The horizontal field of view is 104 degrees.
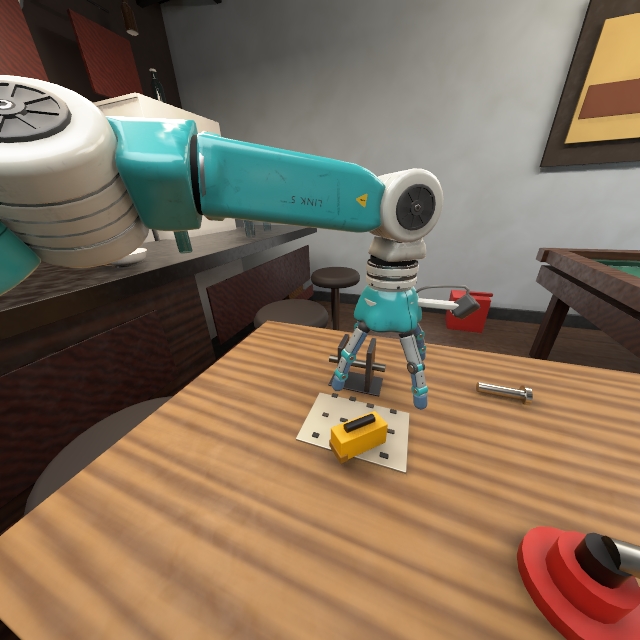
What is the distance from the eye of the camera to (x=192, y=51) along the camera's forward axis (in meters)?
2.733

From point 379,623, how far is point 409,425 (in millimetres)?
295

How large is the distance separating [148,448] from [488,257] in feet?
10.158

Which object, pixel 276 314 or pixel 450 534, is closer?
pixel 450 534

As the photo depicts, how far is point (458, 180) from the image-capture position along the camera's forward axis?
240.8 cm

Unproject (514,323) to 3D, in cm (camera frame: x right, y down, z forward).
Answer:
(207.8, 3.7, 265.7)

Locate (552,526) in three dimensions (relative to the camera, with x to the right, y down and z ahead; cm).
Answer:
(33.3, 29.5, 35.6)

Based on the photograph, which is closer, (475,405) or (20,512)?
(475,405)

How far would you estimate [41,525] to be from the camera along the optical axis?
376 mm

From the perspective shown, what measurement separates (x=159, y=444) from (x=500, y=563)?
23.04 inches

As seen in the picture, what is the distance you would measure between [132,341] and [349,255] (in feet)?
8.305

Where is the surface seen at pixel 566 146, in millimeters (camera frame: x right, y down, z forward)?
(2012, -1416, 2030)

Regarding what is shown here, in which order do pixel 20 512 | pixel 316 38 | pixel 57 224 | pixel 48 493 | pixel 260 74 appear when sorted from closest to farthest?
pixel 57 224, pixel 48 493, pixel 20 512, pixel 316 38, pixel 260 74

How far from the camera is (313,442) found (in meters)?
0.484

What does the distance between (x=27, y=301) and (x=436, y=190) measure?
1036mm

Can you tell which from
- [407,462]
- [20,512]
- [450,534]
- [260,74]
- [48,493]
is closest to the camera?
[450,534]

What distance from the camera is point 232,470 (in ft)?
1.458

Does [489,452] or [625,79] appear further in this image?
[625,79]

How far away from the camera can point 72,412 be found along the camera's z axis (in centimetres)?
82.5

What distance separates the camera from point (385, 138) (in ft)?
8.093

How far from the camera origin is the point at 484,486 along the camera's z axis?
40.7 centimetres

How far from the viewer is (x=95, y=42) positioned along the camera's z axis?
188.2 centimetres

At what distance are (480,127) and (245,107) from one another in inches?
95.48
